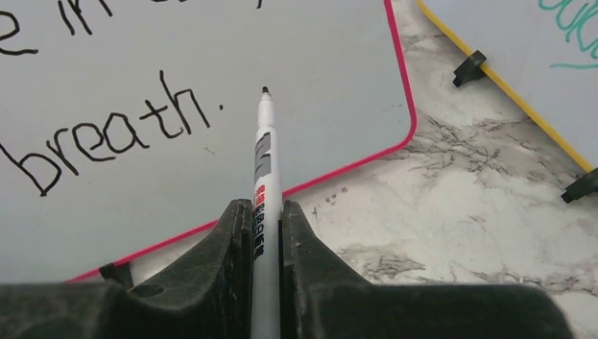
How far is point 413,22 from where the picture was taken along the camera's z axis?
48.4 centimetres

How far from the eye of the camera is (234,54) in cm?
32.4

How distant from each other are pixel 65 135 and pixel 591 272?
0.444 meters

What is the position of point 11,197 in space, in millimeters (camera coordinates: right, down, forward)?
(-236, 23, 331)

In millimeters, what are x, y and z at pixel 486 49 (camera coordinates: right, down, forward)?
(186, -120, 416)

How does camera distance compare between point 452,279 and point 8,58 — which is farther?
point 452,279

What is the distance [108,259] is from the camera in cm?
37.4

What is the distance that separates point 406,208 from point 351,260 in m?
0.071

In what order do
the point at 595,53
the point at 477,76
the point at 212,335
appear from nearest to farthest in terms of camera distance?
the point at 212,335 → the point at 595,53 → the point at 477,76

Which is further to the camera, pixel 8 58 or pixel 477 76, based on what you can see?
pixel 477 76

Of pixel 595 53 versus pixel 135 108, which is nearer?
pixel 135 108

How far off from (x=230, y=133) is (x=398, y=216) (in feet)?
0.570

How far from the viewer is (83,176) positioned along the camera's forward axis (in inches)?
13.28

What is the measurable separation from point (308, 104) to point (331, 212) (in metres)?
0.110

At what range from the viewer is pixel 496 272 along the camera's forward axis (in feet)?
1.196

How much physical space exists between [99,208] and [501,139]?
1.247 feet

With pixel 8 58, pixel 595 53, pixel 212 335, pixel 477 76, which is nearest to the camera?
pixel 212 335

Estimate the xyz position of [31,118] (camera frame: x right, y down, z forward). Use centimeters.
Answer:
(-20.6, -3.9, 30.9)

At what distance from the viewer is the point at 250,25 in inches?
12.49

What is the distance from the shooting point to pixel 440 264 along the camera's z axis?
14.65 inches

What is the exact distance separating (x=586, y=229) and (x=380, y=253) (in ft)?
0.587

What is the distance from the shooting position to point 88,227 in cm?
35.7

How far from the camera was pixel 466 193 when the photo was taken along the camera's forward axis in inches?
15.57
